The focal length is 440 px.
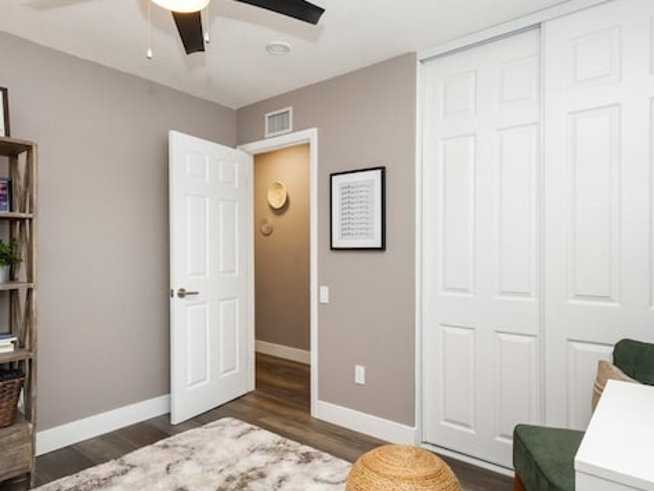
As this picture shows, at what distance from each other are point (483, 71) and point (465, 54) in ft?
0.57

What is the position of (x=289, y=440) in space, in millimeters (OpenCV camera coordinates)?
(-242, 1265, 2774)

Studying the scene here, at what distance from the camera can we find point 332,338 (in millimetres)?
3218

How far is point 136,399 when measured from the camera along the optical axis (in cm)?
316

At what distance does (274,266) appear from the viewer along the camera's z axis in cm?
523

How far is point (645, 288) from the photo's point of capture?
2.05 m

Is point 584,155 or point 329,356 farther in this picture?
point 329,356

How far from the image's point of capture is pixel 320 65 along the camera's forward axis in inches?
120

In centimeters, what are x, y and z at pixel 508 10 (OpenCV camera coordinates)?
(96, -125, 237)

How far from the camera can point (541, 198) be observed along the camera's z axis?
2.36 metres

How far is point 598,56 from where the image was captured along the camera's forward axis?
2.21 meters

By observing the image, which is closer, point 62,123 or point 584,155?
point 584,155

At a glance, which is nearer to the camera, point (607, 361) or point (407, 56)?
point (607, 361)

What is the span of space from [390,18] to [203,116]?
1.85m

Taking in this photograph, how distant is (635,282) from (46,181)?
11.0ft

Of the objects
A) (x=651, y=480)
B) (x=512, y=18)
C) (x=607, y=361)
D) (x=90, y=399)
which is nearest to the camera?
(x=651, y=480)

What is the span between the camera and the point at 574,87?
227cm

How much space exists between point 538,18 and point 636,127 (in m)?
0.79

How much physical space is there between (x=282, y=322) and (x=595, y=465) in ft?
14.5

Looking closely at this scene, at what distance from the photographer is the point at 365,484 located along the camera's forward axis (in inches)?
65.1

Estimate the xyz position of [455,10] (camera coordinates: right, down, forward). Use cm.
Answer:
(69, -125, 238)

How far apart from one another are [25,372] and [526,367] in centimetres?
274

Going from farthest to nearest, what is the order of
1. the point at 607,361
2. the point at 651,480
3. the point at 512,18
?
1. the point at 512,18
2. the point at 607,361
3. the point at 651,480
